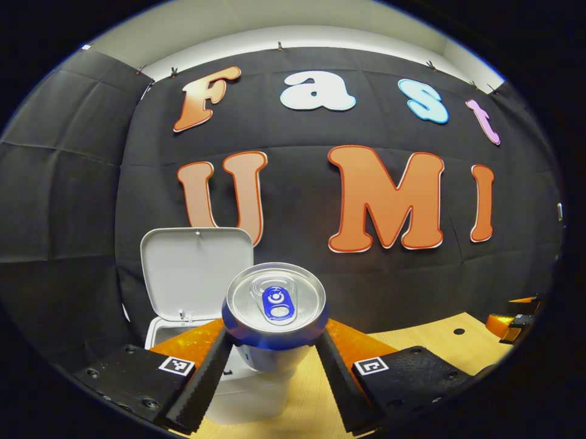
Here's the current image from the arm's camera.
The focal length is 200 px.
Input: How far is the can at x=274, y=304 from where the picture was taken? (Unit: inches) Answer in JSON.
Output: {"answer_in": 3}
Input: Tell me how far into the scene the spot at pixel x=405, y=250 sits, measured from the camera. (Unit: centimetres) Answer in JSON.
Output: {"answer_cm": 50}
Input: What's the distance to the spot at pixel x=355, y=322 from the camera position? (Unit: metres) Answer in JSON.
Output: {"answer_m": 0.55}
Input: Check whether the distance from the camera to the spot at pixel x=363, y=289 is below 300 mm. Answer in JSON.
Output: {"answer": false}
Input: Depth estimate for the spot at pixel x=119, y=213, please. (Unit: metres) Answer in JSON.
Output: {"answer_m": 0.53}
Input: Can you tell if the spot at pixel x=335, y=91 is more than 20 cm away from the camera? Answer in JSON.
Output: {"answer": true}
